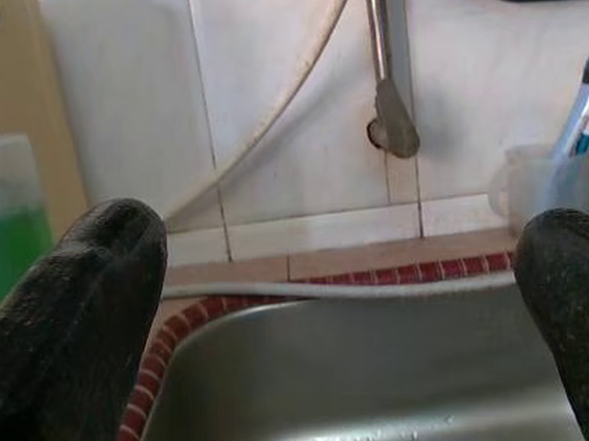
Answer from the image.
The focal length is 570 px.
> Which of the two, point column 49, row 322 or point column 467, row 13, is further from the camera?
point column 467, row 13
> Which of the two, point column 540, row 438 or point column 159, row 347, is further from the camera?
point column 540, row 438
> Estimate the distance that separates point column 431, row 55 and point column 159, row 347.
349 millimeters
